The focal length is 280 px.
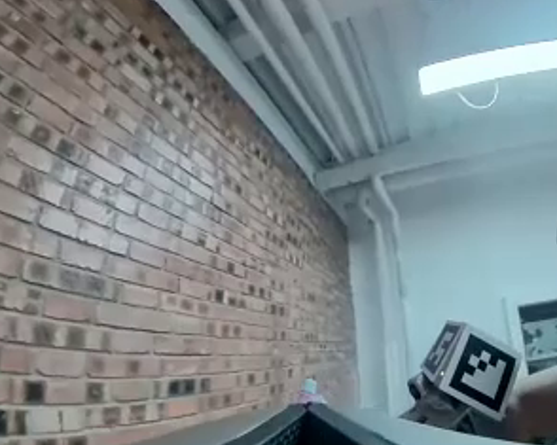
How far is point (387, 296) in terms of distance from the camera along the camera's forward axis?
228.8cm

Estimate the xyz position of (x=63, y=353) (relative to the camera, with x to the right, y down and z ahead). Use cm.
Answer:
(-46.4, 26.3, 50.5)

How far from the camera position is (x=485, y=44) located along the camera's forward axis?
1.424m

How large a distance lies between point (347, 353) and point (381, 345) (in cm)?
42.7

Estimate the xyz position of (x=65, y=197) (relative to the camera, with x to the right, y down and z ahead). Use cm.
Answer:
(-50.4, -6.6, 61.0)

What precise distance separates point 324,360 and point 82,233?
59.65 inches

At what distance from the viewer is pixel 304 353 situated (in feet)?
4.689

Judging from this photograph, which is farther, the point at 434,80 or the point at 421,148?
the point at 421,148

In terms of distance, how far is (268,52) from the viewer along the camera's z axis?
55.27 inches

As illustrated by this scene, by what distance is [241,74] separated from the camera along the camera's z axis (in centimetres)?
156.5

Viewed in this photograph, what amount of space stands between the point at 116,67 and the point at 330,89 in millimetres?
1297

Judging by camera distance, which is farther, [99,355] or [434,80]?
[434,80]

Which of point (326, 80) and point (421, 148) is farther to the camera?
point (421, 148)

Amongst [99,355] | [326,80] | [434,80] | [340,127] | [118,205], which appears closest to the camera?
[99,355]

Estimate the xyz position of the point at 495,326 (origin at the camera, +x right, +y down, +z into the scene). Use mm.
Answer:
(1741, 824, 1823)

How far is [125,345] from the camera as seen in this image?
63.9cm

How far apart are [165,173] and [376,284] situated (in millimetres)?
2128

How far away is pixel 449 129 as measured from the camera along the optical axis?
2026 millimetres

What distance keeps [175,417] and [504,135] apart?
2620 mm

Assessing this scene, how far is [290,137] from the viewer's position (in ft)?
6.724

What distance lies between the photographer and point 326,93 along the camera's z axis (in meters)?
1.664

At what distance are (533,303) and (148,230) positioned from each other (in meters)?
2.682

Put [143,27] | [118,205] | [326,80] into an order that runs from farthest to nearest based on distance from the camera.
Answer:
[326,80]
[143,27]
[118,205]
